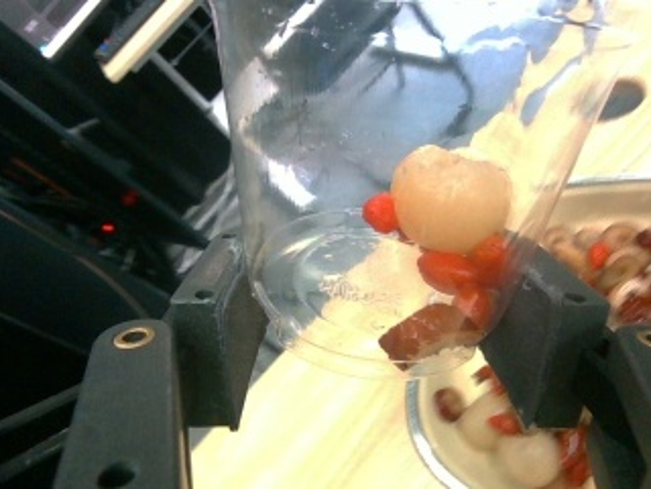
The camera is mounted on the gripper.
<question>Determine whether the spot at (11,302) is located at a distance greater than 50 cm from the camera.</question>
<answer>Yes</answer>
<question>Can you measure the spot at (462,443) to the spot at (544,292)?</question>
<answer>~12.6 cm</answer>
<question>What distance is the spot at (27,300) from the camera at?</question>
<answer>~106.1 cm</answer>
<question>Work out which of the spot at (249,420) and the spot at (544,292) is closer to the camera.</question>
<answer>The spot at (544,292)</answer>
